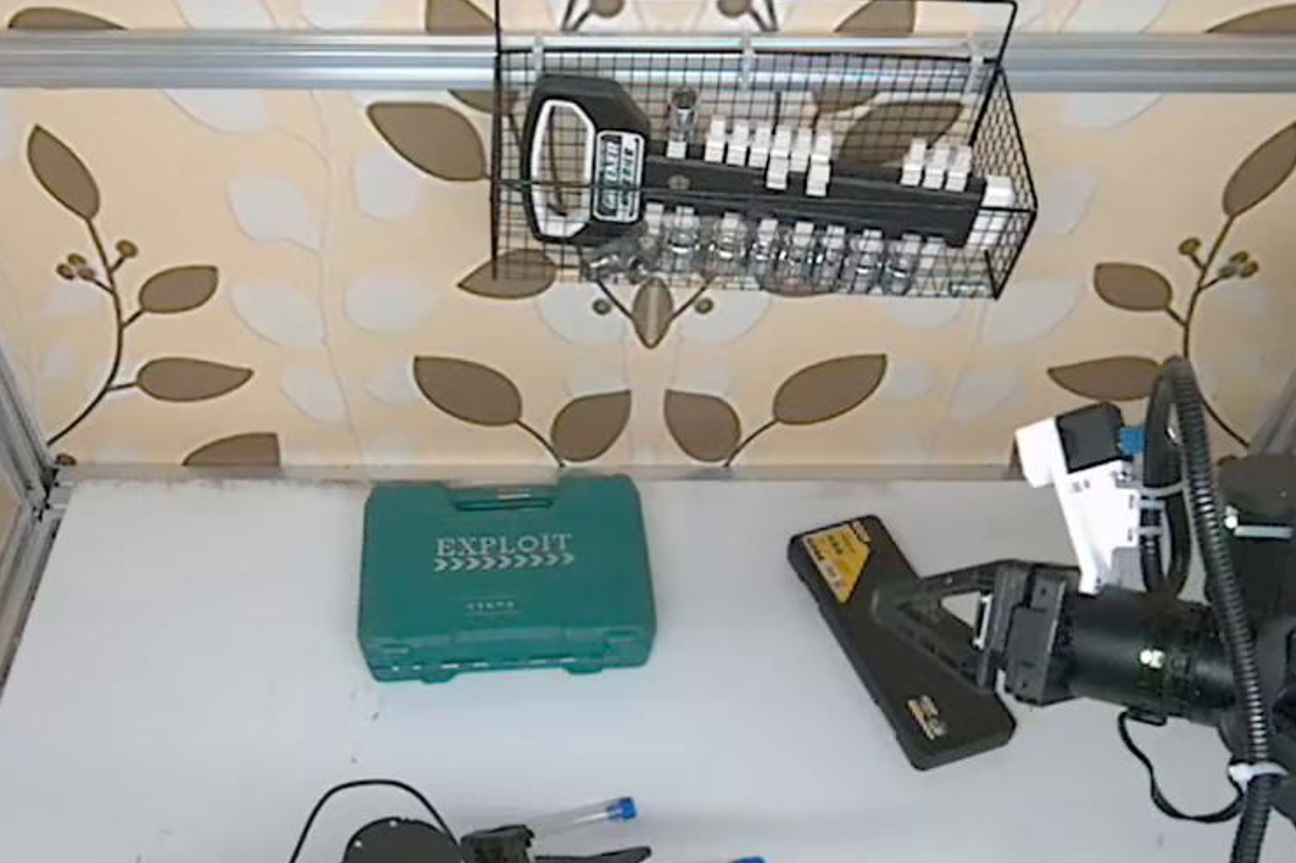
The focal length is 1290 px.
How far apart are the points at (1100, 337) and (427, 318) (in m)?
0.59
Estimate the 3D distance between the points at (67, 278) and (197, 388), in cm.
14.8
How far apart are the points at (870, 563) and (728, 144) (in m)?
0.42
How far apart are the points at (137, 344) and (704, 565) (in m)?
0.54
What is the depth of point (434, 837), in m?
0.62
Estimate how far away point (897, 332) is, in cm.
113.9
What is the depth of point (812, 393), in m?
1.20
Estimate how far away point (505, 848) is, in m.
0.70
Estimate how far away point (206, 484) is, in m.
1.23
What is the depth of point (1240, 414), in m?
1.21
